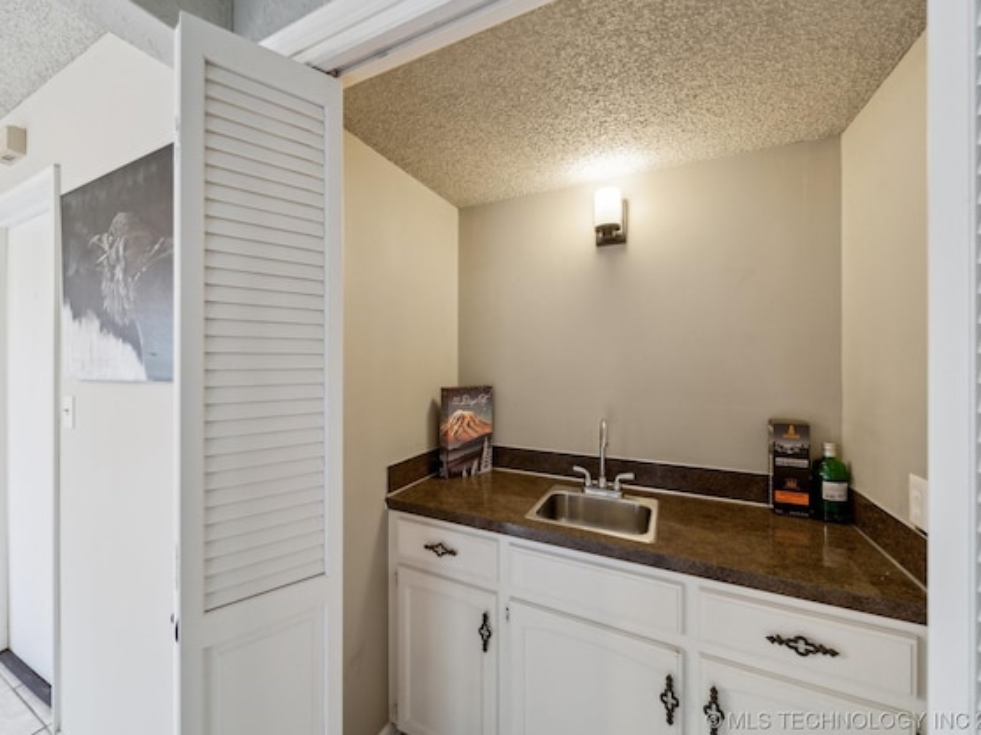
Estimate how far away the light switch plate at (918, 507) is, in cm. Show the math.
Endpoints: (917, 475), (918, 531)
Physical span ≈ 13.9 cm
Span in pixels = √((918 - 917)² + (531 - 475)²) = 56 px
Focal length ≈ 410 px
Distance from the camera = focal length × physical span / span in pixels = 410 × 13.9 / 56 = 101.8 cm
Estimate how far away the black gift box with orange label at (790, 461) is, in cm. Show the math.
Endpoints: (790, 419), (790, 515)
Physical span ≈ 34.1 cm
Span in pixels = 515 - 419 = 96 px
Distance from the camera = focal length × physical span / span in pixels = 410 × 34.1 / 96 = 145.6 cm
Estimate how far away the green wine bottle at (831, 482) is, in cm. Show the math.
Endpoints: (831, 442), (834, 522)
Physical span ≈ 26.5 cm
Span in pixels = √((834 - 831)² + (522 - 442)²) = 80 px
Distance from the camera = focal length × physical span / span in pixels = 410 × 26.5 / 80 = 135.8 cm
